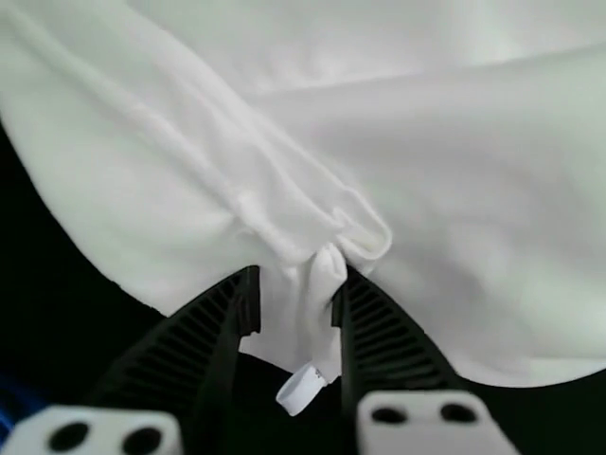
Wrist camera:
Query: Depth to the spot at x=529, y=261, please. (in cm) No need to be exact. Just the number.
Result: 14
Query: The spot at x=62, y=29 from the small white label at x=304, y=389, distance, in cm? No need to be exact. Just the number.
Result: 15
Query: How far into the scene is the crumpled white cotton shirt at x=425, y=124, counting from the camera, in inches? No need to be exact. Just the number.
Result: 5
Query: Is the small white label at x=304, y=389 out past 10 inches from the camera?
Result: no
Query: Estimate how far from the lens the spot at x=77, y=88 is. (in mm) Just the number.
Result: 147
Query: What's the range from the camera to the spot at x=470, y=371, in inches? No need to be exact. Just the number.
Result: 6
